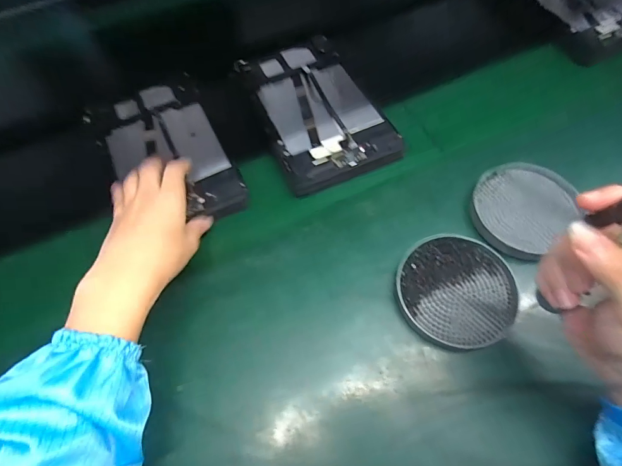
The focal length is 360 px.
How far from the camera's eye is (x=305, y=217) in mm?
420

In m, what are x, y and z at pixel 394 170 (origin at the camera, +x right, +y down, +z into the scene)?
(0.104, -0.079, 0.449)

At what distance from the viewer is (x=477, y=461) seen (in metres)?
0.33

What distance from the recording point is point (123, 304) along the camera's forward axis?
0.27 meters

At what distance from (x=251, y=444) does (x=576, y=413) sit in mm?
291

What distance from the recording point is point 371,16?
34.46 inches

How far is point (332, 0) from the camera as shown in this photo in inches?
34.76

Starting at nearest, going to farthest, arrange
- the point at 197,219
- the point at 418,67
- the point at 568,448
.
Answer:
the point at 568,448 < the point at 197,219 < the point at 418,67

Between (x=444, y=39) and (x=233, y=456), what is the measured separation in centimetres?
82.7

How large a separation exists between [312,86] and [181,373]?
397 millimetres

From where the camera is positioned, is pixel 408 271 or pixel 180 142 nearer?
pixel 408 271

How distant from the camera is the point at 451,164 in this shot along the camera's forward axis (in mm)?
451

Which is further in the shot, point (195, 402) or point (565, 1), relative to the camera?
point (565, 1)

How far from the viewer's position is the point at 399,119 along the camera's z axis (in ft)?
1.66

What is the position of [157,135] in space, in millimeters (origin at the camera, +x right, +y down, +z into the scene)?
(-207, -131, 472)

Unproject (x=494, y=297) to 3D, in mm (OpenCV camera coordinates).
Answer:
(183, 65, 360)

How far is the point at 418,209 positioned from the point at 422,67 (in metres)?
0.54

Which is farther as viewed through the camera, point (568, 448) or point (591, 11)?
point (591, 11)

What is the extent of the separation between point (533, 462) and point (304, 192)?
0.34 m

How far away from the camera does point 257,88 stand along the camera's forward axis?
0.51m

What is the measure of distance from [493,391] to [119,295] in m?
0.34

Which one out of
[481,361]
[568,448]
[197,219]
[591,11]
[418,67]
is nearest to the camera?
[568,448]

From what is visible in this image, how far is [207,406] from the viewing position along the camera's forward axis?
350 mm
